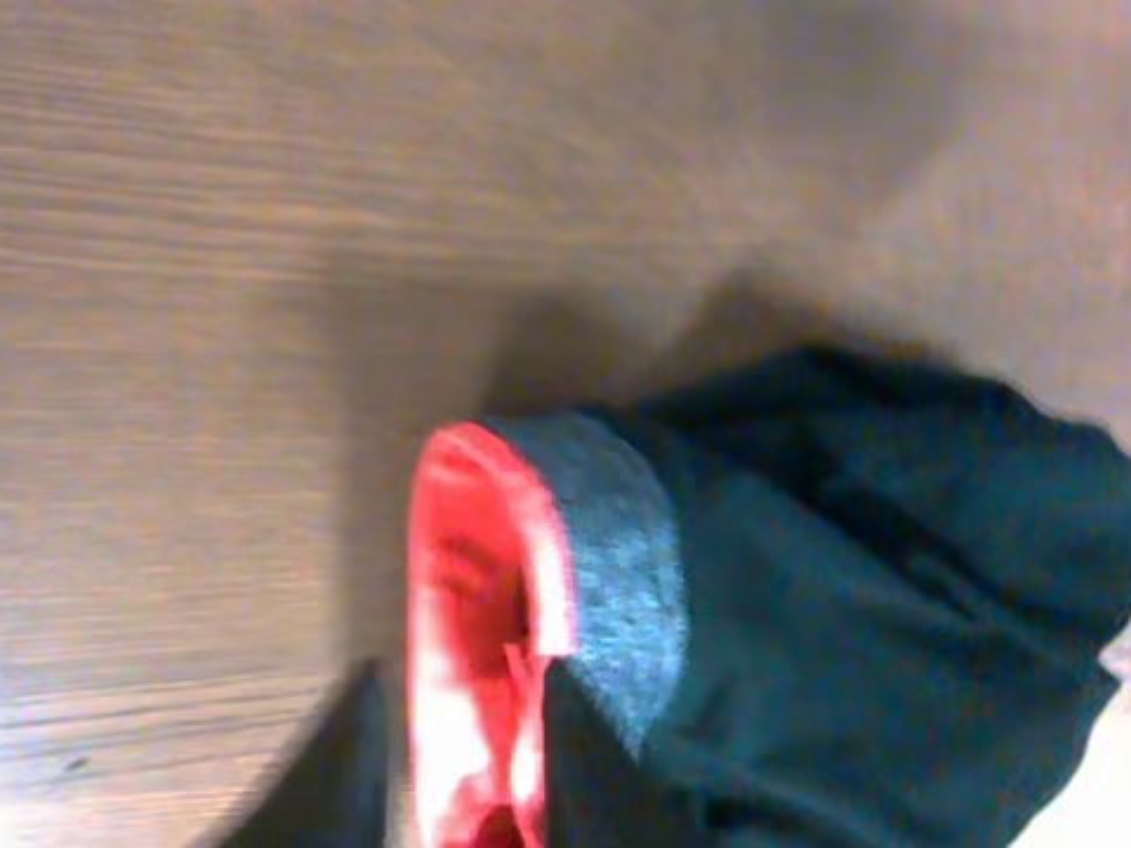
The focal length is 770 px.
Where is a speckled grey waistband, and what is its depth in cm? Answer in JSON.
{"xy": [613, 502], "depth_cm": 19.8}
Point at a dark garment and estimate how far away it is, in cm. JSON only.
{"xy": [863, 540], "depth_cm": 23.4}
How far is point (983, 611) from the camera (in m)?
0.232
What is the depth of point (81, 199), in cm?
23.3
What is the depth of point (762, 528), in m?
0.220
